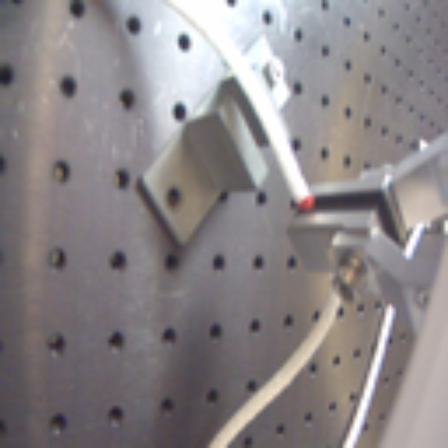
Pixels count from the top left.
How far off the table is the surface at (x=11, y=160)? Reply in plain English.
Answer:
Measured up from the table, the surface at (x=11, y=160) is at 0.0 inches.
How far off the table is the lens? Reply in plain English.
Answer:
The lens's height over the table is 5.6 inches.
